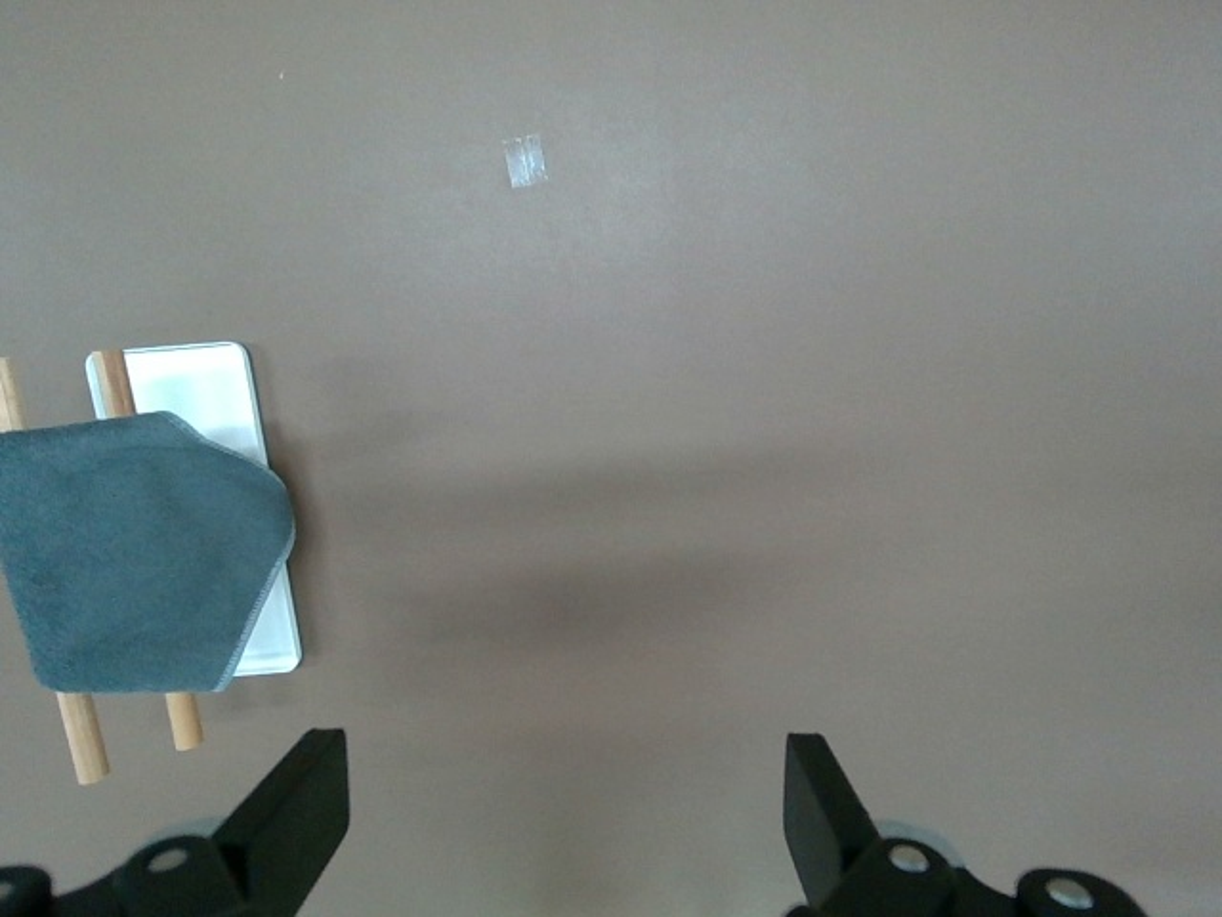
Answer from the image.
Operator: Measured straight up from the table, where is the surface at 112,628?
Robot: Its height is 127 mm.
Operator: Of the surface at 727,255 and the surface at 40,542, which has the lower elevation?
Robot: It's the surface at 727,255.
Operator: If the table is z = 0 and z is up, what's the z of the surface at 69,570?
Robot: Its height is 132 mm.
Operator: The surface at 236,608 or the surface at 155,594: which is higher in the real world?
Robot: It's the surface at 155,594.
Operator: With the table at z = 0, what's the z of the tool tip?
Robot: The tips are 367 mm up.
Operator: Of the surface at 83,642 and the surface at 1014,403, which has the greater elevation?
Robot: The surface at 83,642 is higher.
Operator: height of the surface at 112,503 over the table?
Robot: It's 118 mm up.
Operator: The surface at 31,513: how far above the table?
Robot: It's 137 mm up.
